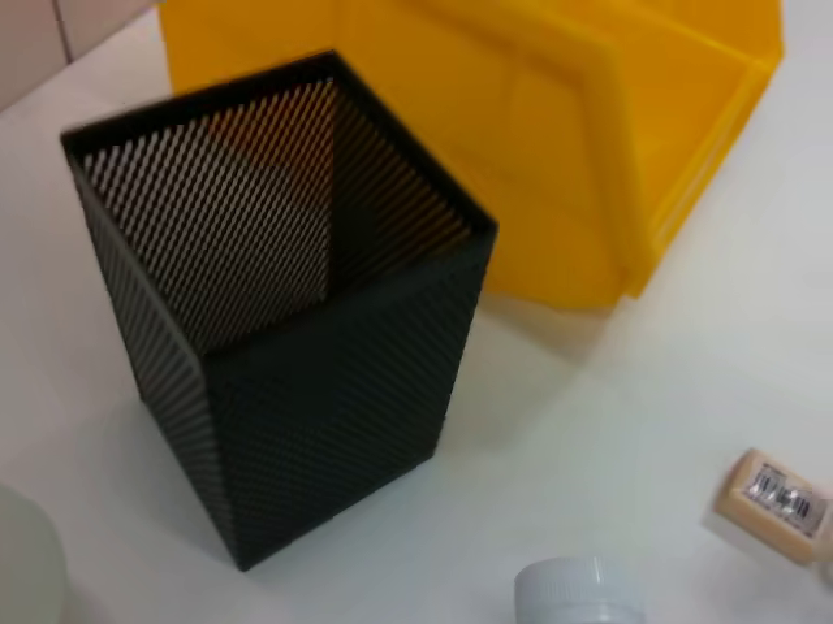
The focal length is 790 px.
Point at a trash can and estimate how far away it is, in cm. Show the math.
Pixel: (293, 259)
Edges: (244, 78), (374, 489)
Apparent size = √((374 − 244)² + (489 − 78)²) = 431 px
Real size ≈ 12.6 cm
Distance = focal length × real size ÷ apparent size = 790 × 12.6 ÷ 431 = 23.1 cm
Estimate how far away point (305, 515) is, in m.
0.229
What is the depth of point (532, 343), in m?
0.293
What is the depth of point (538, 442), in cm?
26.8
